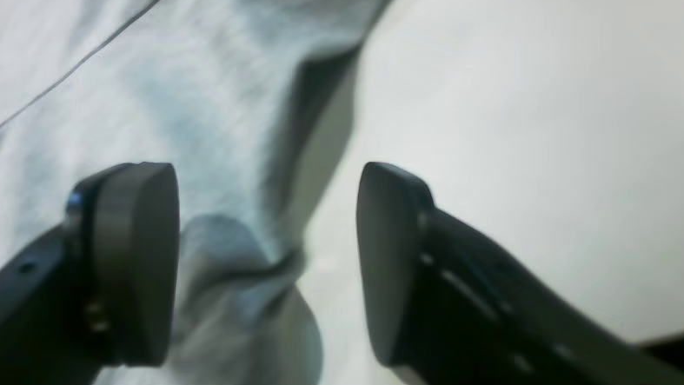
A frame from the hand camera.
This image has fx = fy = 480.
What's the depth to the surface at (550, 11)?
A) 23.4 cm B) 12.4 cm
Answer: B)
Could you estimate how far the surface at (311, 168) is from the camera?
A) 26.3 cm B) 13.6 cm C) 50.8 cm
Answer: B)
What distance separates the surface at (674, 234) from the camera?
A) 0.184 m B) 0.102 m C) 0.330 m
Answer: B)
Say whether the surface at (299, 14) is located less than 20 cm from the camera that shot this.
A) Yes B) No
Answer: A)
